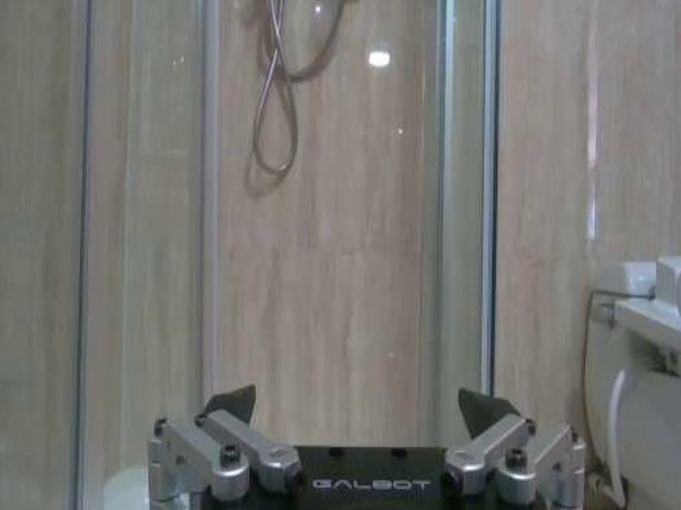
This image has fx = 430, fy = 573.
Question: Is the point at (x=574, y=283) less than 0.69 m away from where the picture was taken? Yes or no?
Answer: no

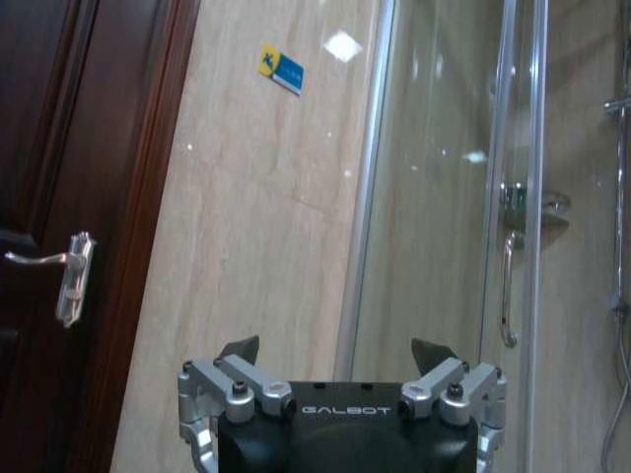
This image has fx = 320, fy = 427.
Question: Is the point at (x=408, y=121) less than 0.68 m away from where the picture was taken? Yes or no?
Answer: no

